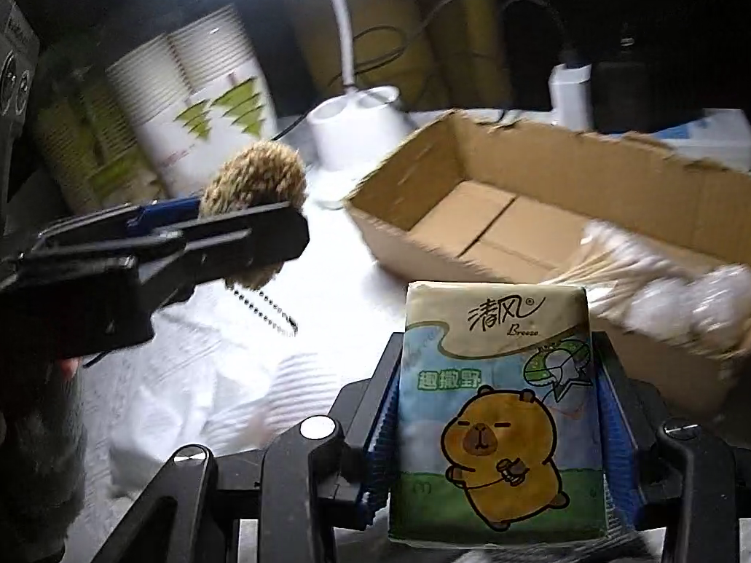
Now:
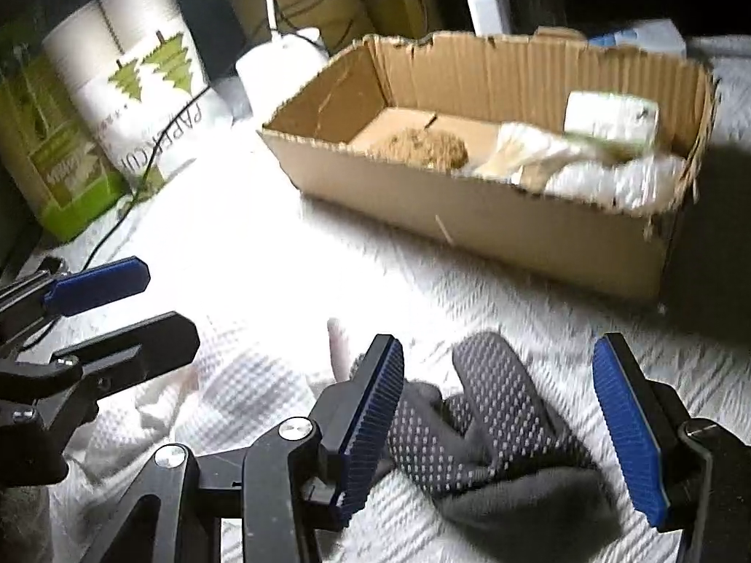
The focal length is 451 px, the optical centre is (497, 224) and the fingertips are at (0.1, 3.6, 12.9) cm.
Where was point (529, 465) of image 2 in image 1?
[601, 557]
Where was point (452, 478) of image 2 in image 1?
out of view
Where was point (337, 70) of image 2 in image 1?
[419, 144]
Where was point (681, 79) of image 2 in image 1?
out of view
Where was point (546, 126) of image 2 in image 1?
[628, 227]
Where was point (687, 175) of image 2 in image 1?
out of view
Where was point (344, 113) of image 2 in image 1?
[423, 185]
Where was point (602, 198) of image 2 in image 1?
[682, 324]
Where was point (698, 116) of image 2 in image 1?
out of view
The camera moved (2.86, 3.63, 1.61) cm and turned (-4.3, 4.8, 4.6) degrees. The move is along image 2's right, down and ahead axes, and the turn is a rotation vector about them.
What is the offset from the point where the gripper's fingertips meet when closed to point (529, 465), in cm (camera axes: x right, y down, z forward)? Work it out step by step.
Same point in image 1: (601, 557)
Lens distortion: too large to triangulate
Depth by eye ≈ 13.6 cm
Right of the camera ≈ 1.1 cm
Down from the camera ≈ 8.1 cm
Offset = (right, down, depth) - fingertips = (1.1, 8.1, 13.6) - (0.1, 3.6, 12.9) = (1.0, 4.5, 0.7) cm
Between the fingers? no
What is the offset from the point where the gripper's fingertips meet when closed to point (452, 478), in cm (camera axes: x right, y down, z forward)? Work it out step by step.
Same point in image 1: out of view, so can't triangulate
Depth by eye ≈ 13.3 cm
Right of the camera ≈ -1.5 cm
Down from the camera ≈ 8.5 cm
Offset = (right, down, depth) - fingertips = (-1.5, 8.5, 13.3) - (0.1, 3.6, 12.9) = (-1.6, 4.9, 0.4) cm
Between the fingers? no
